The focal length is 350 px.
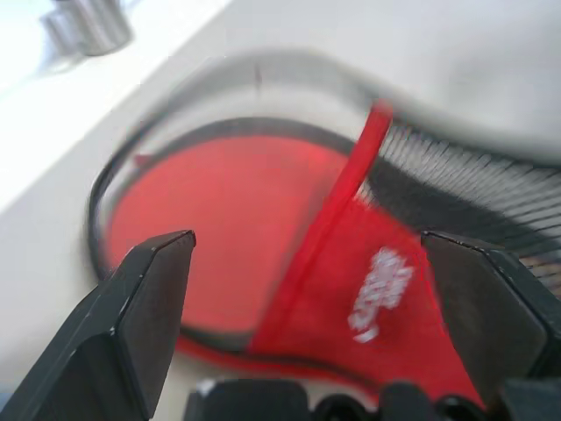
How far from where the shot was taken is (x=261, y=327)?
0.169m

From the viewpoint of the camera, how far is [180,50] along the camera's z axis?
0.424m

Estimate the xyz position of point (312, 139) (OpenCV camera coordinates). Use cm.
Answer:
(2.3, -5.6, 26.2)

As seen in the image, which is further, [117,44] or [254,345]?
[117,44]

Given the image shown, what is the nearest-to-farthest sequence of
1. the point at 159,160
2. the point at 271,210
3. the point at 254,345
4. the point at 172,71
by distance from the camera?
1. the point at 254,345
2. the point at 271,210
3. the point at 159,160
4. the point at 172,71

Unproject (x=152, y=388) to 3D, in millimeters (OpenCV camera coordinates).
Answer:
(-27, 36, 71)

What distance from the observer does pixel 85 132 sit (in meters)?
0.333

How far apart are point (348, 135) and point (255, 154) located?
0.072 meters

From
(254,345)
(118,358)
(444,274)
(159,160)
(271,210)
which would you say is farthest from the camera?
(159,160)

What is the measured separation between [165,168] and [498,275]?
0.796ft

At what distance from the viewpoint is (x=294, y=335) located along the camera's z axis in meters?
0.164

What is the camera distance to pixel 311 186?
23.1 cm

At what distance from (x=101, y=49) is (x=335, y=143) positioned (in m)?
0.387

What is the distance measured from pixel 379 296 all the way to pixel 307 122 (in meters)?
0.162

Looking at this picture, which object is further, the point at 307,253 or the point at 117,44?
the point at 117,44

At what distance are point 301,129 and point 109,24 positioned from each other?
1.150 feet

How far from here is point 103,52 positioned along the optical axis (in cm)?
46.0

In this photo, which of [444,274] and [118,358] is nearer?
[118,358]

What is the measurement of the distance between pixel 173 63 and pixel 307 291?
34.1 cm

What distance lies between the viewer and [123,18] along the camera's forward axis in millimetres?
461

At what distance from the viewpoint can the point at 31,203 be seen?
277 millimetres

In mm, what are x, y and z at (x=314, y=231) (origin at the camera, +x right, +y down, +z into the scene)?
(18, 11, 197)

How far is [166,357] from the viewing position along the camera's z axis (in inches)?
3.11
